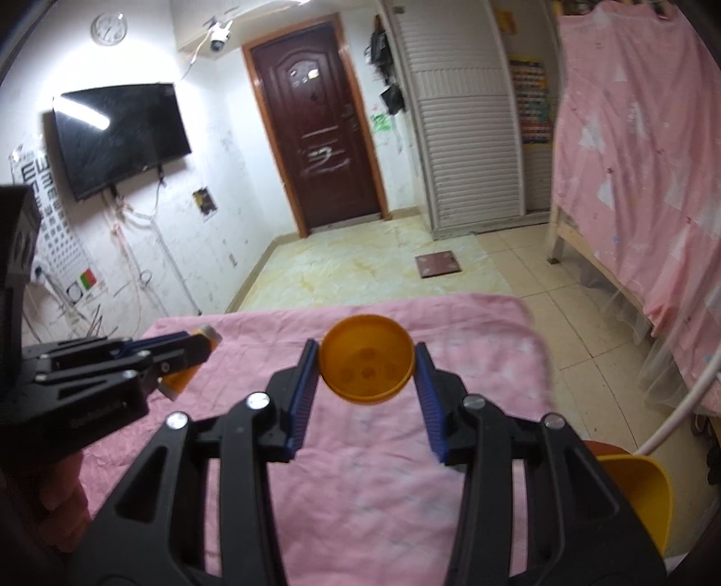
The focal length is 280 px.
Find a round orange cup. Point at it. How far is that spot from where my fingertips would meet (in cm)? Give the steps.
Where the fingertips would meet: pixel (367, 360), depth ≈ 12.9 cm
Round orange cup: pixel (367, 363), depth ≈ 11.7 cm
Forward = object depth - fingertip depth = 11.7 - 12.9 = -1.2 cm
Right of the fingertips ≈ 0.0 cm
Down from the fingertips ≈ -0.2 cm
Total distance = sqrt(forward^2 + right^2 + down^2) = sqrt((-1.2)^2 + 0.0^2 + (-0.2)^2) = 1.2 cm
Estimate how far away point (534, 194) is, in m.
1.82
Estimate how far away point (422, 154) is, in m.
1.69
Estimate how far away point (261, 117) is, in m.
2.04
